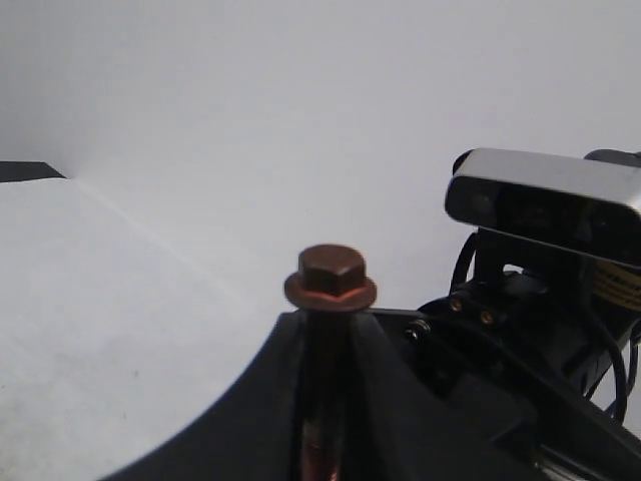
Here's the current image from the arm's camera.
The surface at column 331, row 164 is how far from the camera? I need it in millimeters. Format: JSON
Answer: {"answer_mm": 661}
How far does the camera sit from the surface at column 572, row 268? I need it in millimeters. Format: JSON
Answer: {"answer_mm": 194}
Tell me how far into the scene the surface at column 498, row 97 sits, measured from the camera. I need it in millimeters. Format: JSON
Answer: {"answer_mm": 587}
